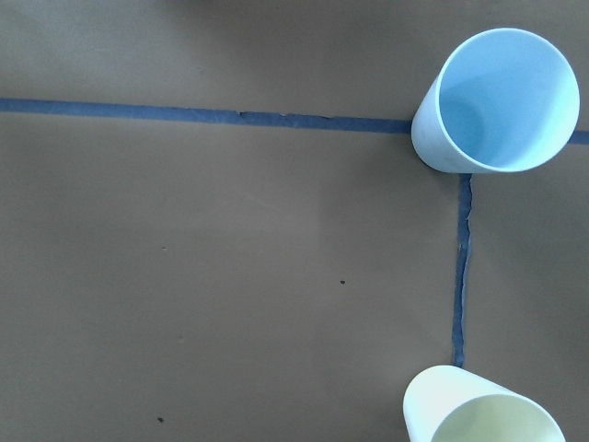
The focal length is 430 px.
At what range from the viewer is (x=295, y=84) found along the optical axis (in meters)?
0.302

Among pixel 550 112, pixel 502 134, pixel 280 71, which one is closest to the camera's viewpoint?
pixel 550 112

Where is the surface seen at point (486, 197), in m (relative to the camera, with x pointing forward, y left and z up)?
(0.304, -0.136, 0.018)

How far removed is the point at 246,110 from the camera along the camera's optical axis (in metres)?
0.301

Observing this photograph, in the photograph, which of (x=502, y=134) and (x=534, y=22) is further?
(x=534, y=22)

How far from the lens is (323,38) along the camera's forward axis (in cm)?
30.3

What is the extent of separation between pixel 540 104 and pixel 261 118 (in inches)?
6.86

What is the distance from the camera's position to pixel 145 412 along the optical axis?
0.296m

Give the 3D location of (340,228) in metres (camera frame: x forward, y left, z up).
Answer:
(0.301, -0.032, -0.004)

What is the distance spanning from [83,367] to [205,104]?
202 millimetres

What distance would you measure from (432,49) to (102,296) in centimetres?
28.9

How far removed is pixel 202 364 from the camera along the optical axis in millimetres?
297

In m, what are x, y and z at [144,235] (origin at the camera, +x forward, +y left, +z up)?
(0.298, 0.104, -0.008)

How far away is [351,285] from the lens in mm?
301

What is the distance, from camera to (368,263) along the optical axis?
0.988 feet

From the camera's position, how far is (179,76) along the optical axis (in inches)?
11.84

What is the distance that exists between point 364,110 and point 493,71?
8.4 cm

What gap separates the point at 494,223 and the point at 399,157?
3.22 inches

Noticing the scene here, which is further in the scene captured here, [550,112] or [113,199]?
[113,199]

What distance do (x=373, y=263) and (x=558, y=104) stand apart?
0.146m

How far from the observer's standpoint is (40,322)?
29.6 centimetres

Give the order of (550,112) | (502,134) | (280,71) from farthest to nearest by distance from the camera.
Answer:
(280,71), (502,134), (550,112)
